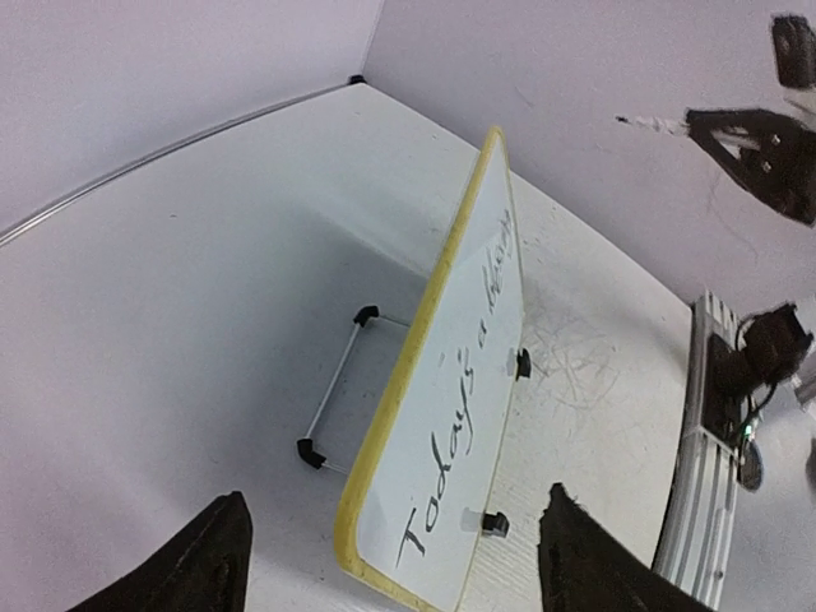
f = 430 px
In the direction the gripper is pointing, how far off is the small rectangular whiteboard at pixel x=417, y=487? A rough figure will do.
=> 5 centimetres
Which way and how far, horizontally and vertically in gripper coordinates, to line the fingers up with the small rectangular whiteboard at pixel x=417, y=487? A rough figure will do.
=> right 1 centimetre, down 5 centimetres
